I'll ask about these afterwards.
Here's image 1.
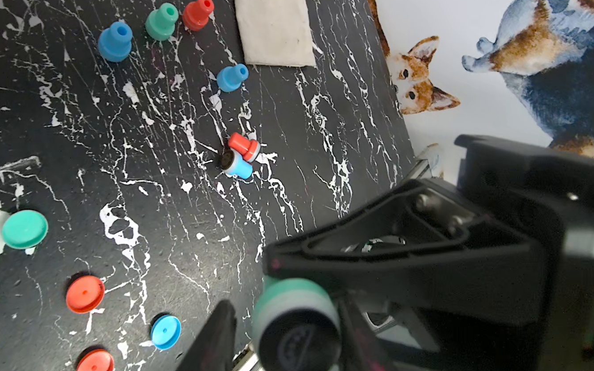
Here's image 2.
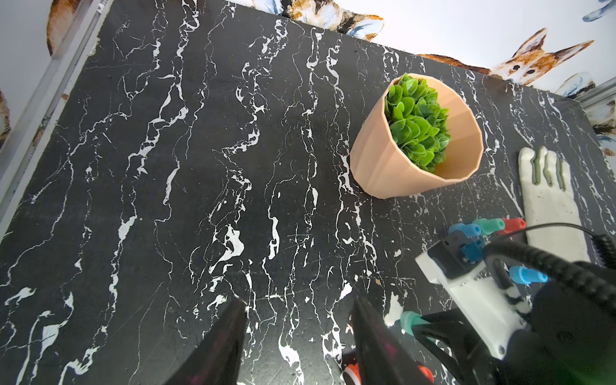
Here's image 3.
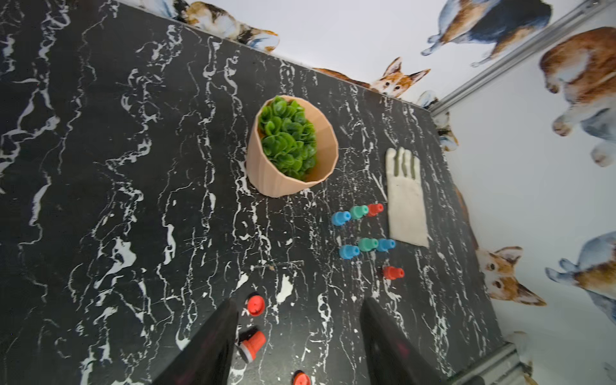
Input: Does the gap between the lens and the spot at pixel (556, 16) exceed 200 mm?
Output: yes
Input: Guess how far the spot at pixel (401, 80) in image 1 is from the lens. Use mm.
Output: 647 mm from the camera.
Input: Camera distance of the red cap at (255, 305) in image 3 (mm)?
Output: 329 mm.
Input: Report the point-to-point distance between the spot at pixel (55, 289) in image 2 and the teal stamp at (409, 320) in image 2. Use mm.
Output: About 401 mm apart.
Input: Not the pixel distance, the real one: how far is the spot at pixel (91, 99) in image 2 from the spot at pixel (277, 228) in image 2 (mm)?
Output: Approximately 294 mm.
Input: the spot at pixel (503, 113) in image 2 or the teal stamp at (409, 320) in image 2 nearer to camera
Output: The closer one is the teal stamp at (409, 320) in image 2.
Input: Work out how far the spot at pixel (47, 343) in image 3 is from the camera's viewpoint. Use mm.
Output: Its depth is about 228 mm.
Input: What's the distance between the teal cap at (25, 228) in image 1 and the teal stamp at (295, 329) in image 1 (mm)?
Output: Close to 242 mm.
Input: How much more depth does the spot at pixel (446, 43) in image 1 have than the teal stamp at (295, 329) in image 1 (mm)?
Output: Around 470 mm deeper.
